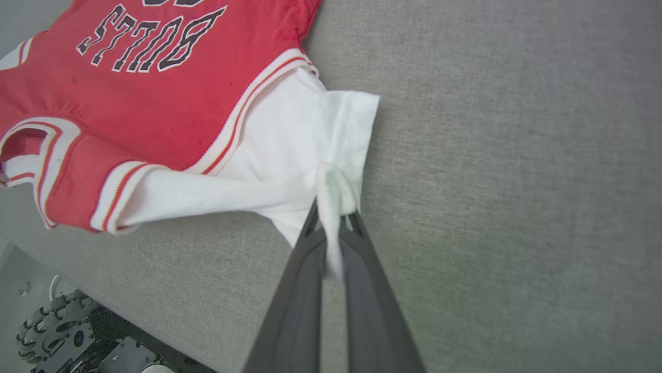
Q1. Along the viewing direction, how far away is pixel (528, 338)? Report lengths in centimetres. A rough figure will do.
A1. 11

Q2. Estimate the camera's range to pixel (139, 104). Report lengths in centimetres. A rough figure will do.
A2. 18

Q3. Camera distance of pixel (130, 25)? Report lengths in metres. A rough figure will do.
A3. 0.22

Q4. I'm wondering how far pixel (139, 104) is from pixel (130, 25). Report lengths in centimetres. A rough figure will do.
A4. 10

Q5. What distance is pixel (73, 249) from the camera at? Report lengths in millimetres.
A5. 178

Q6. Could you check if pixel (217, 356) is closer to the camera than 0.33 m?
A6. yes

